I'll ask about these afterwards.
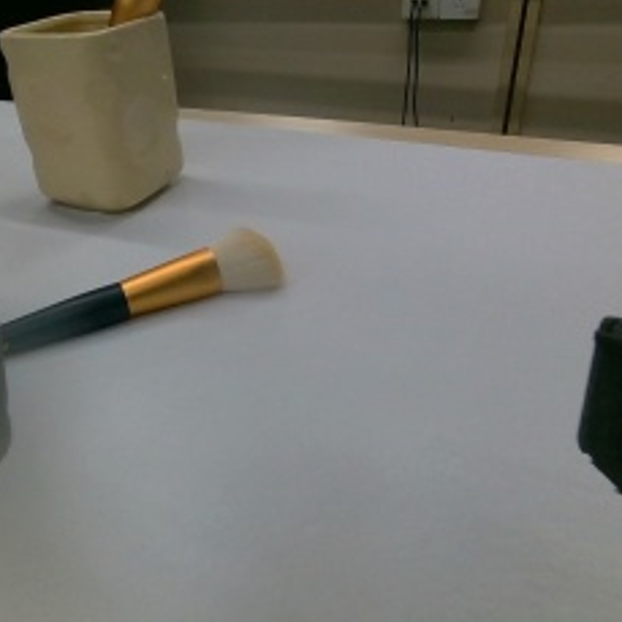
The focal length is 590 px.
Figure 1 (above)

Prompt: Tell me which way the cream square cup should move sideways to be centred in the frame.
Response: right

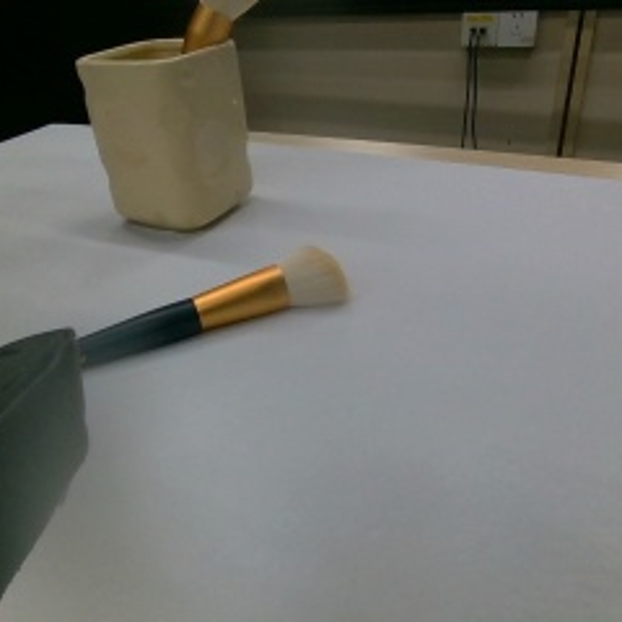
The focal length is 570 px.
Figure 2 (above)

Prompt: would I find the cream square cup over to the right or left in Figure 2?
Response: left

